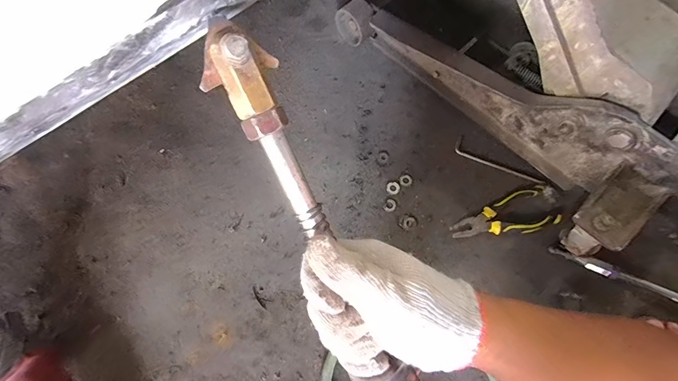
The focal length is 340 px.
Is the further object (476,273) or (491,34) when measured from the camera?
(491,34)

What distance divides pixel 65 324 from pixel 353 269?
1.802ft

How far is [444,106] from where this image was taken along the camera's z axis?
2.223 feet

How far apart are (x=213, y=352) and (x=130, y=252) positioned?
0.22 meters

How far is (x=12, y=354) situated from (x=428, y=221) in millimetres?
615

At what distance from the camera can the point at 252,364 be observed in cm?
51.3

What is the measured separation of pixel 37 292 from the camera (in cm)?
53.2

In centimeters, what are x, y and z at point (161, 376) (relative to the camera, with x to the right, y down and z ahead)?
(-26.3, 27.6, 50.2)

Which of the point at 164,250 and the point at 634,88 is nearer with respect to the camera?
the point at 634,88

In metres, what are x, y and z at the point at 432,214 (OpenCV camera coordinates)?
(0.167, 0.043, 0.605)

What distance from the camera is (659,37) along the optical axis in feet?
1.52

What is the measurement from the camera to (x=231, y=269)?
0.56m

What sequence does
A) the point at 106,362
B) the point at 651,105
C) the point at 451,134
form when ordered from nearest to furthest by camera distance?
the point at 651,105
the point at 106,362
the point at 451,134

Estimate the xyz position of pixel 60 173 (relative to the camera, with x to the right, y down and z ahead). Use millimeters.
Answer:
(-498, -30, 604)

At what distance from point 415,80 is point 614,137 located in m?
0.35

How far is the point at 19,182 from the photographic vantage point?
1.960 feet

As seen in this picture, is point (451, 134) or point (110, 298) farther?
point (451, 134)

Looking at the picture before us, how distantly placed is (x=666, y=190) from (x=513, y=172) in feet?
0.68

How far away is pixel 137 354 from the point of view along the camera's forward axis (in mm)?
509

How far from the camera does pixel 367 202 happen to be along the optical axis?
606 mm

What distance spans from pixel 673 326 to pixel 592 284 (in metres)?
0.11

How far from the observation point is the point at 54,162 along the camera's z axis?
2.017ft

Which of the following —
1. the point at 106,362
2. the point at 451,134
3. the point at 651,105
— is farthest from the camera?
the point at 451,134
